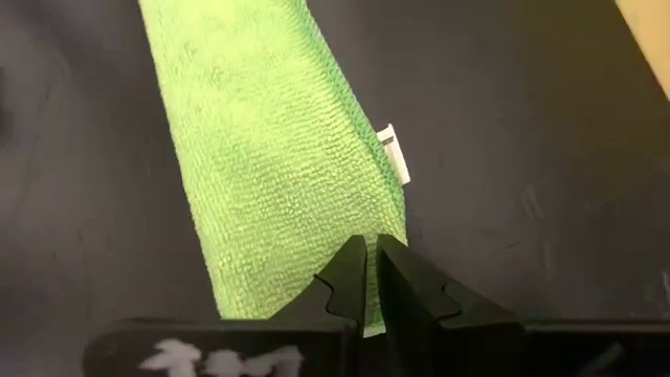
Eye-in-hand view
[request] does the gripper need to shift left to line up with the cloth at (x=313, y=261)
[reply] yes
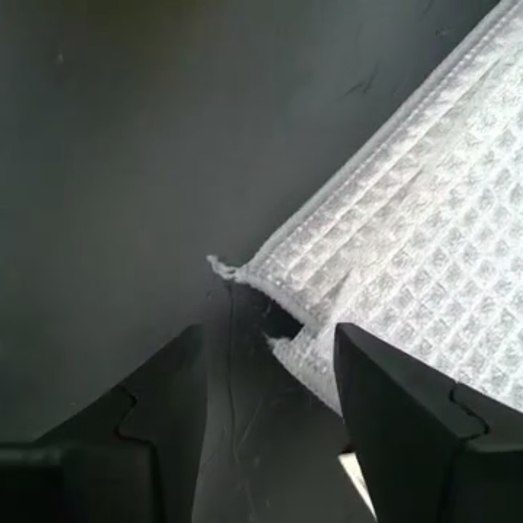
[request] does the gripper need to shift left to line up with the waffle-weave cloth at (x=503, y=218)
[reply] no
